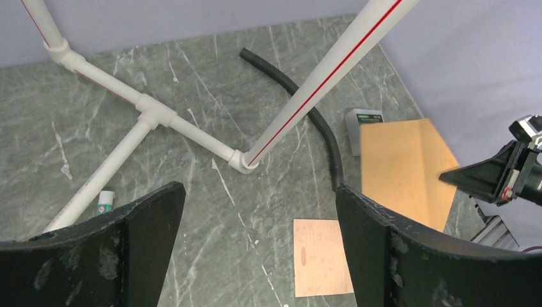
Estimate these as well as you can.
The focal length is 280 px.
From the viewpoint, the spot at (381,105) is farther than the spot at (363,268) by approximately 63.9 centimeters.
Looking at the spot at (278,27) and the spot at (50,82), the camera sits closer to the spot at (50,82).
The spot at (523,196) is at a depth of 41.6 centimeters.
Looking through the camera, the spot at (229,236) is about 49.5 centimeters away.
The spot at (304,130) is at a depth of 62.6 centimeters.
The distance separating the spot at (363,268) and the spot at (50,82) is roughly 58.4 centimeters.
